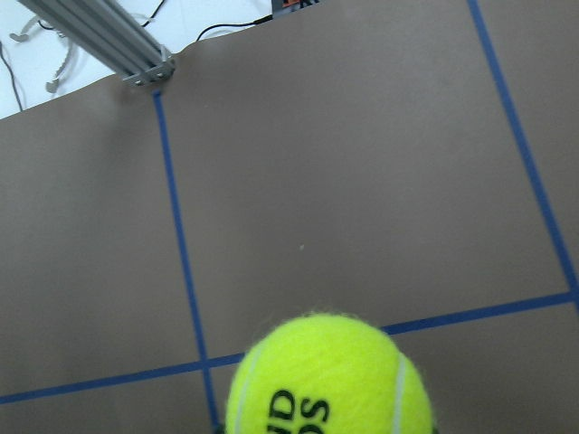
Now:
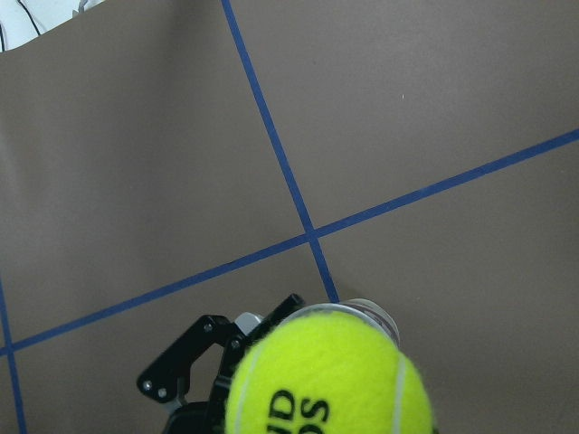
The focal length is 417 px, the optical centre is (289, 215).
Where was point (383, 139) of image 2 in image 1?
[278, 285]
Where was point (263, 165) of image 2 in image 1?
[173, 288]
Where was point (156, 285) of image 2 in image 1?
[69, 380]
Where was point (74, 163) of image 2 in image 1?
[18, 250]
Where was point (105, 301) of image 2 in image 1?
[27, 385]
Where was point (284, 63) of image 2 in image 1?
[205, 192]
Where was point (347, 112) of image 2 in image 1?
[252, 251]
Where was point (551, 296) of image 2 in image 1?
out of view
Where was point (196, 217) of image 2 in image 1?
[110, 324]
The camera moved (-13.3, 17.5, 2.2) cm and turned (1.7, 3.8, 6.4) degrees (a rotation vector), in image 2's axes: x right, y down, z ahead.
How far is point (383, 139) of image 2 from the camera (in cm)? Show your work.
Match in image 1: (278, 285)
Lens distortion: small
With the camera's turn undone = (278, 285) rotated by (-1.7, -3.8, -6.4) degrees = (259, 300)
Parallax in y = 300 - 139 = 161 px
Pixels from centre = 300 - 215 = 85 px
Depth = (focal length * move down - pixels from centre * move ahead) / parallax = (417 * 17.5 - 85 * 2.2) / 161 = (7297.5 - 187) / 161 = 7110.5 / 161 = 44.2 cm
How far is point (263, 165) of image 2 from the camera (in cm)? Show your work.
Match in image 1: (173, 288)
Lens distortion: small
With the camera's turn undone = (173, 288) rotated by (-1.7, -3.8, -6.4) degrees = (152, 317)
Parallax in y = 317 - 165 = 152 px
Pixels from centre = 317 - 215 = 102 px
Depth = (focal length * move down - pixels from centre * move ahead) / parallax = (417 * 17.5 - 102 * 2.2) / 152 = (7297.5 - 224.4) / 152 = 7073.1 / 152 = 46.5 cm
